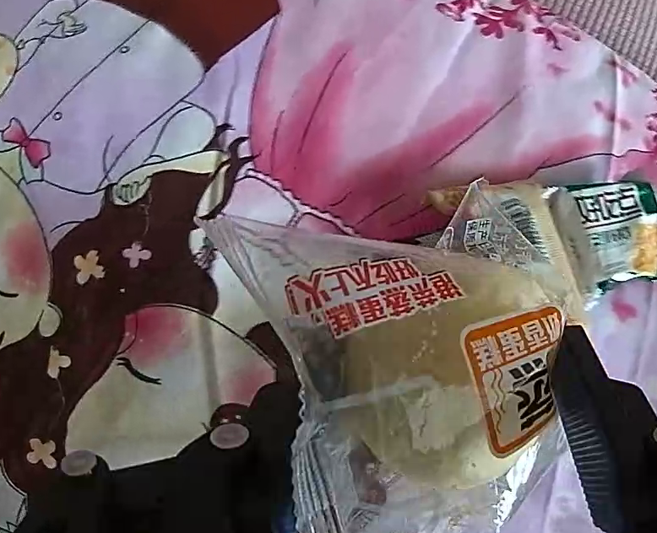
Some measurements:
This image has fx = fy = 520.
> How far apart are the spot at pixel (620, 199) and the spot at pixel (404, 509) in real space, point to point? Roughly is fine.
Straight-line distance, the spot at pixel (620, 199) to the spot at pixel (404, 509): 198mm.
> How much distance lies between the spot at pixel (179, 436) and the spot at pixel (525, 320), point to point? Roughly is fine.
A straight line from the spot at pixel (179, 436) to the spot at pixel (525, 320) would be 141mm long.
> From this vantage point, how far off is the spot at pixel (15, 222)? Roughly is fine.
Along the camera's viewing axis, the spot at pixel (15, 222) is 187mm out.
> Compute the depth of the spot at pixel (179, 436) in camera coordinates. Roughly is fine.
From the viewpoint of this photo, the spot at pixel (179, 436) is 186mm away.
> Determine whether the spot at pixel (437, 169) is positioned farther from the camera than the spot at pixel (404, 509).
Yes
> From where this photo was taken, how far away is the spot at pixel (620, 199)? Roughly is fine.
The picture puts the spot at pixel (620, 199) at a depth of 227mm.
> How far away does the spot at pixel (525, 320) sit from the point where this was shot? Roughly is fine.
In camera coordinates, the spot at pixel (525, 320) has a depth of 100mm.
